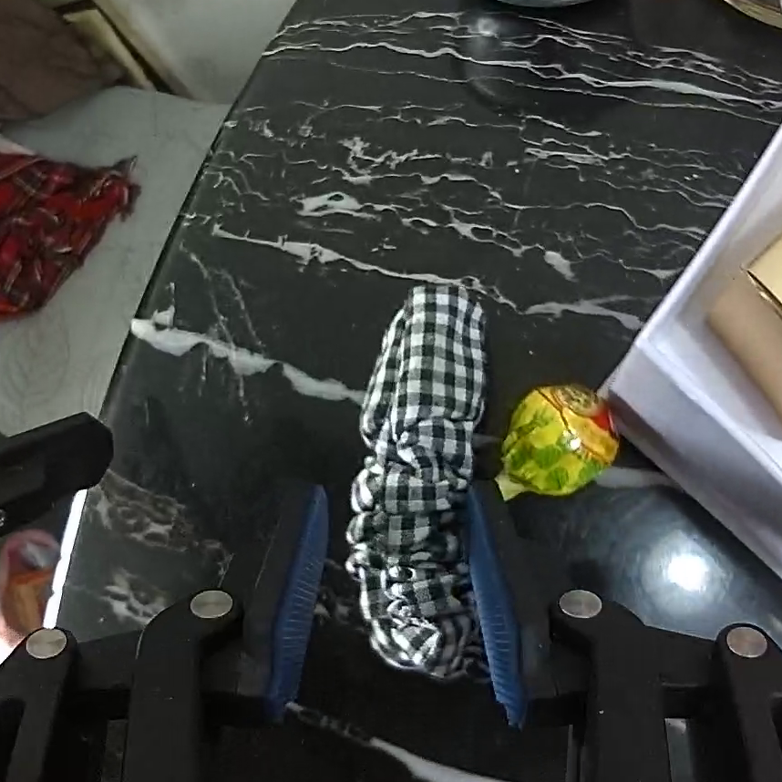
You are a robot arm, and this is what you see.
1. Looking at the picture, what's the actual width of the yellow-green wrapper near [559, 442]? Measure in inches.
About 1.1 in across.
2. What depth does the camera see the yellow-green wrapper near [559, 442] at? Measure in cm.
It's roughly 12.1 cm from the lens.
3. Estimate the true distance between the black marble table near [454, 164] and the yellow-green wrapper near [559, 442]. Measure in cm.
roughly 9.9 cm
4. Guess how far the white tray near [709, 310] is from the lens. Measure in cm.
Roughly 12.8 cm from the viewpoint.
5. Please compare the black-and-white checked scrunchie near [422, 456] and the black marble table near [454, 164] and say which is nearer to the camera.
the black-and-white checked scrunchie
